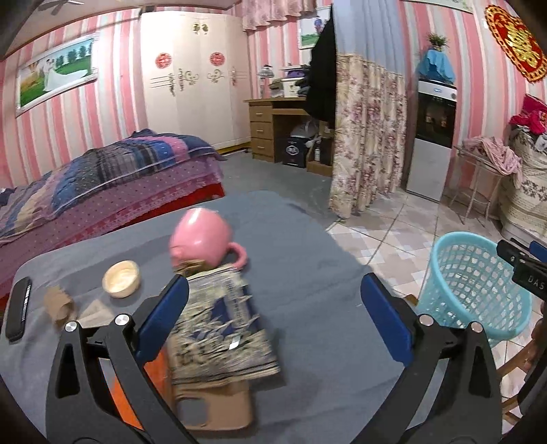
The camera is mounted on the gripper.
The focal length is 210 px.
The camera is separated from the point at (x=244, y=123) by 286 cm.
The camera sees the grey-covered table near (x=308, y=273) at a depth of 26 cm.
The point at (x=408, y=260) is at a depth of 91 cm.
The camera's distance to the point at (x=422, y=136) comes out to 133 cm.
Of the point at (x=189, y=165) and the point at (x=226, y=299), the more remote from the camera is the point at (x=189, y=165).
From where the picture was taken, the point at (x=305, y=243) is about 32 cm away.
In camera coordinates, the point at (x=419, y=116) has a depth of 127 cm.
